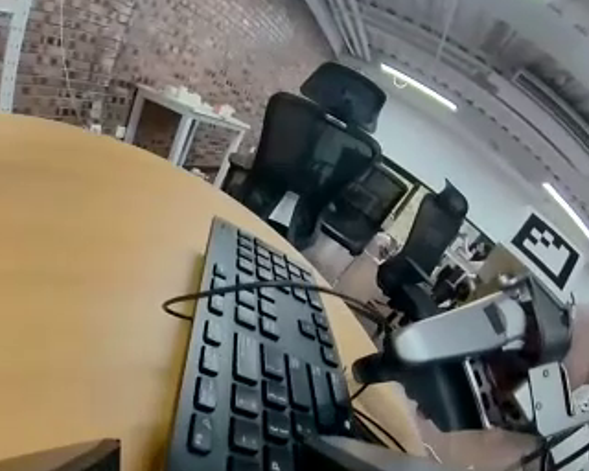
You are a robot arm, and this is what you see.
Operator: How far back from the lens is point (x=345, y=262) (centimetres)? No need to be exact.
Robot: 306 centimetres
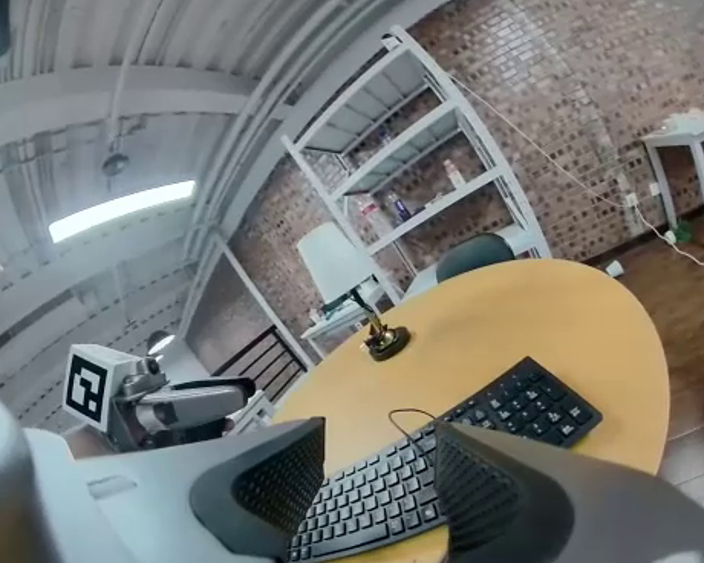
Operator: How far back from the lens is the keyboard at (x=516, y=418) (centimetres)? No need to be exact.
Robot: 19 centimetres
